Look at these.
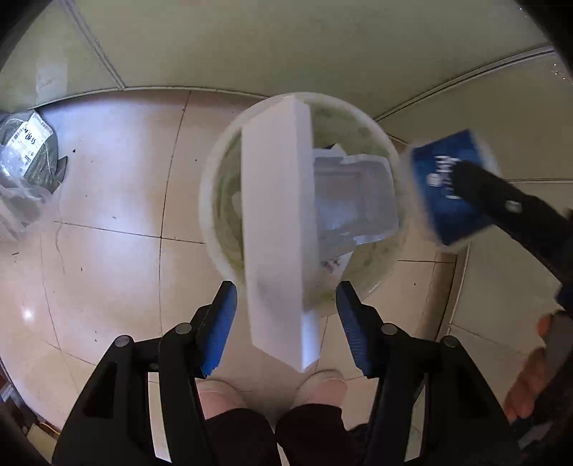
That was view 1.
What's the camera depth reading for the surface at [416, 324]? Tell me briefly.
39.5 centimetres from the camera.
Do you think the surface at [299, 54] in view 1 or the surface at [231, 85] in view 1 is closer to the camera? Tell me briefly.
The surface at [299, 54] in view 1 sits closer.
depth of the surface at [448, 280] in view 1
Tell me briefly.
It's 40.4 centimetres away.
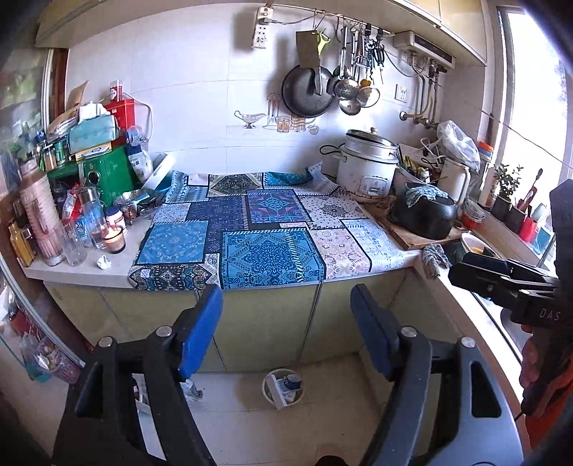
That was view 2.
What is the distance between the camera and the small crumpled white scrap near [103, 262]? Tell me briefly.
Around 42.3 centimetres.
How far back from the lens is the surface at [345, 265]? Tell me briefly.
54.7 centimetres from the camera.
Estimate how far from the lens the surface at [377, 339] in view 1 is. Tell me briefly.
It's about 6.6 centimetres away.
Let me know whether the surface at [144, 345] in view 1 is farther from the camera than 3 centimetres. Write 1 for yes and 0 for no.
1
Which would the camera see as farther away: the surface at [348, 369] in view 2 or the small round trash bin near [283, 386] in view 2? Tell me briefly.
the surface at [348, 369] in view 2
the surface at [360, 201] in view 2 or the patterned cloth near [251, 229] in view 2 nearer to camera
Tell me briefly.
Closer: the patterned cloth near [251, 229] in view 2
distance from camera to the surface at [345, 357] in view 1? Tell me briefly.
I'd say 36.7 centimetres.
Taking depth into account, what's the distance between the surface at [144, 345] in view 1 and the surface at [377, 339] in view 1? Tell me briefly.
Just about 8.5 centimetres.
